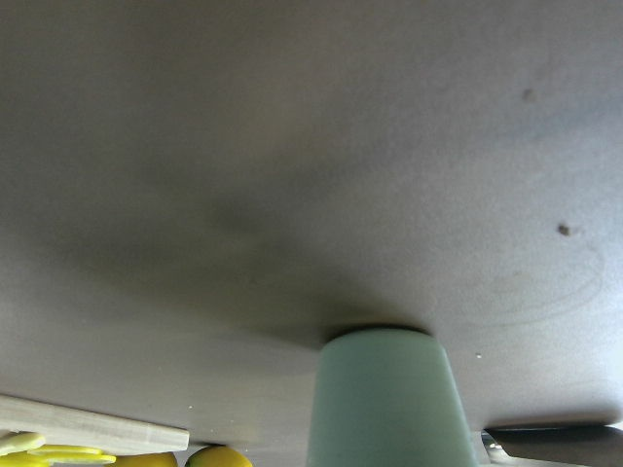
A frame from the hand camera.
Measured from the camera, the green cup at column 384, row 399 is 0.158 metres away.
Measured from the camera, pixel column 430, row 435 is 0.149 metres away.
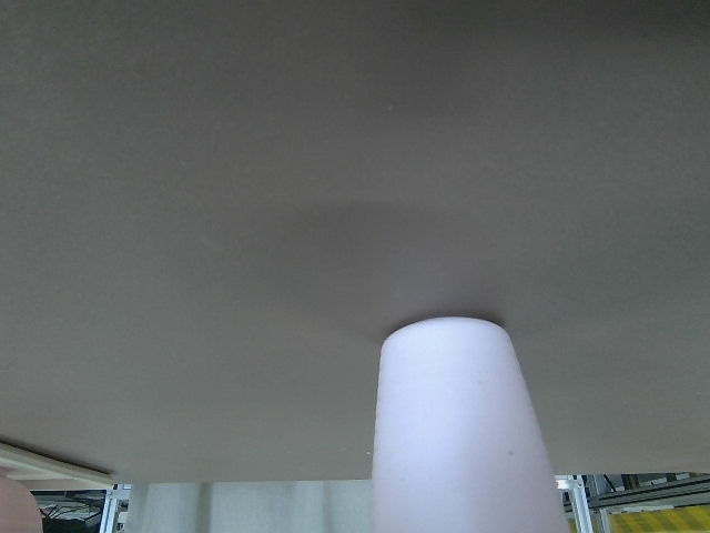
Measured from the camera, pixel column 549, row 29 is 0.095 metres away.
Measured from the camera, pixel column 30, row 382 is 0.281 metres away.
